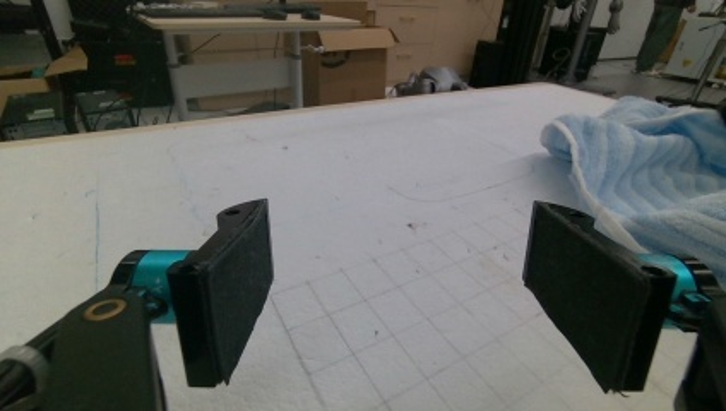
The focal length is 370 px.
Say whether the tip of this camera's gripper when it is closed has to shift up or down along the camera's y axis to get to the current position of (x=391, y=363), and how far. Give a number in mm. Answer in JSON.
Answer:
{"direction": "down", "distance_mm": 58}

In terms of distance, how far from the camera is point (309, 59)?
218.9 centimetres

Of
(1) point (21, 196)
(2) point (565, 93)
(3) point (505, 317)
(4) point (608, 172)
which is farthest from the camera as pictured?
(2) point (565, 93)

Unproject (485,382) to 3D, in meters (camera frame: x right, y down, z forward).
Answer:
(0.049, 0.071, 0.149)

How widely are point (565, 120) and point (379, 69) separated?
2.16 meters

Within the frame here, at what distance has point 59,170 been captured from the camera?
0.934 ft

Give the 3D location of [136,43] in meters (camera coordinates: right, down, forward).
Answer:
(-1.245, -0.889, 2.021)

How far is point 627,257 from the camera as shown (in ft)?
0.22

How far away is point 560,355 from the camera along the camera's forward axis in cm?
16.1

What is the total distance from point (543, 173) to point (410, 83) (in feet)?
7.75

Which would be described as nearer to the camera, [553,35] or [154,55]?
[154,55]

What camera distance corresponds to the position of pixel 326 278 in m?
0.20

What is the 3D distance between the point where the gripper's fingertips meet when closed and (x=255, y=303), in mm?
46

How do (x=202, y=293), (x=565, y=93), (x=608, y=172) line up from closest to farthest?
1. (x=202, y=293)
2. (x=608, y=172)
3. (x=565, y=93)

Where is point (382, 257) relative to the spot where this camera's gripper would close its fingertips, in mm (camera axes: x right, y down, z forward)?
(2, 22, 100)

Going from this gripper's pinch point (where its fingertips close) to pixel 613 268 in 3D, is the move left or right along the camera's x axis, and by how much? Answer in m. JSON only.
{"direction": "right", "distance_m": 0.037}

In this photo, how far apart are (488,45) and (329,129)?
2605mm

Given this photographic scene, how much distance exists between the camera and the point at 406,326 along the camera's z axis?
0.563 feet

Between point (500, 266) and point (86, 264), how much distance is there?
0.742ft

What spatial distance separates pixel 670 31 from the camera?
3253 mm

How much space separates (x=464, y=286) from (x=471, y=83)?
2.89 metres

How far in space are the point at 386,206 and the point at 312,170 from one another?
0.08 m

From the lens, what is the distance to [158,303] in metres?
0.07

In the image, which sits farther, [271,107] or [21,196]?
[271,107]

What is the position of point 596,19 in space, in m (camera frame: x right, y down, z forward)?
(1.950, -1.553, 3.076)

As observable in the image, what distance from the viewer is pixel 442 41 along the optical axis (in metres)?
2.62

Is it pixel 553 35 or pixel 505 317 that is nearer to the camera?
pixel 505 317
